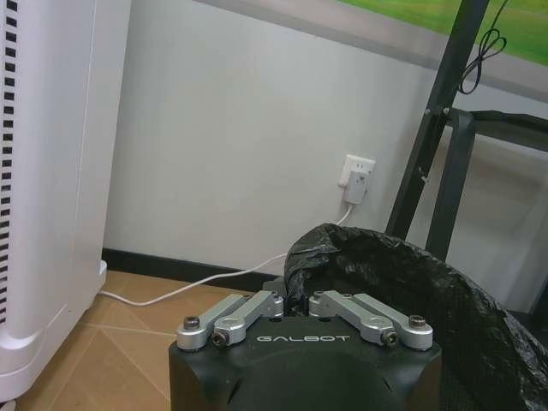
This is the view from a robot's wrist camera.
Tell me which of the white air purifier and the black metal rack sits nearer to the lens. The white air purifier
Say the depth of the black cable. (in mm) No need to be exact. 786 millimeters
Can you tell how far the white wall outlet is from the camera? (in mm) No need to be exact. 888 millimeters
